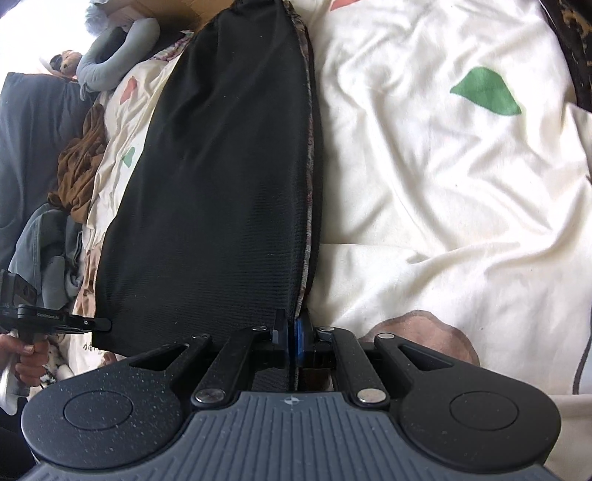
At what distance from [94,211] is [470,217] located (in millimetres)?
669

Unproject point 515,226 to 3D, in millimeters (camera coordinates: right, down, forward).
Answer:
(109, -13, 102)

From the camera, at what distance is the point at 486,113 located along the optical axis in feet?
0.394

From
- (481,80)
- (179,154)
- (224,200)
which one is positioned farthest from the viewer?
(179,154)

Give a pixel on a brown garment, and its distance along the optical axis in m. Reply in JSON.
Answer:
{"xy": [85, 166], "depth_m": 0.524}

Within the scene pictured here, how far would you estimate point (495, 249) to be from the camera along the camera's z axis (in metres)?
0.107

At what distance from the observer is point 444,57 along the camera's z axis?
14.0 cm

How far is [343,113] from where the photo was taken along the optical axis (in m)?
0.179

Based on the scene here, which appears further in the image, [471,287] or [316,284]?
[316,284]

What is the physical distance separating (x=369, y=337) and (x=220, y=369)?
0.297 feet

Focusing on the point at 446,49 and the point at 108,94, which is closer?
the point at 446,49

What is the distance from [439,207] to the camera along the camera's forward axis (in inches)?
5.12

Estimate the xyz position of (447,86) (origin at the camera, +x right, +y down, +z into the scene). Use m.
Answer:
(0.103, -0.111, 0.137)

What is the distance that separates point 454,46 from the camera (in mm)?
138

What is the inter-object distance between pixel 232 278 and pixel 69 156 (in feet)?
2.273

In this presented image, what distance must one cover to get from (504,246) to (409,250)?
0.052 metres

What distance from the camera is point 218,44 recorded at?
11.64 inches

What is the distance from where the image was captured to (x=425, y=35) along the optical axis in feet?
0.502
